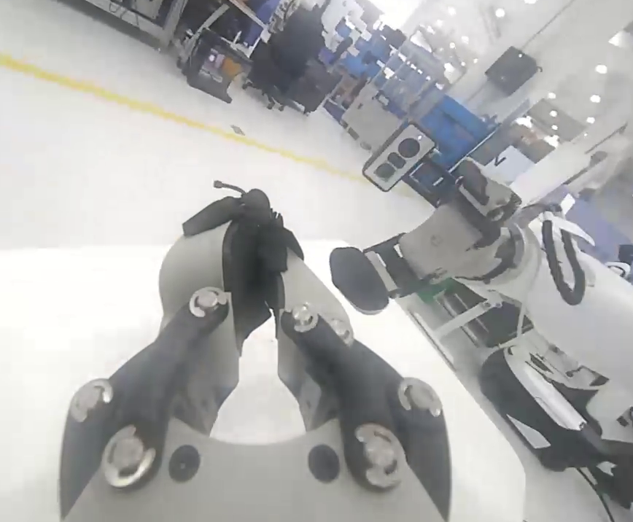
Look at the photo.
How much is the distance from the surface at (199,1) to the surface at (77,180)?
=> I get 238 centimetres.
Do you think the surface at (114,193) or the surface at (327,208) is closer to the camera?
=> The surface at (114,193) is closest.
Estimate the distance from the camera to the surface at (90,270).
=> It's about 34 centimetres away.
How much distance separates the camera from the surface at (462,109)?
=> I'd say 555 centimetres.
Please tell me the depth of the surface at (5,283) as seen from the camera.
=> Looks like 27 centimetres.
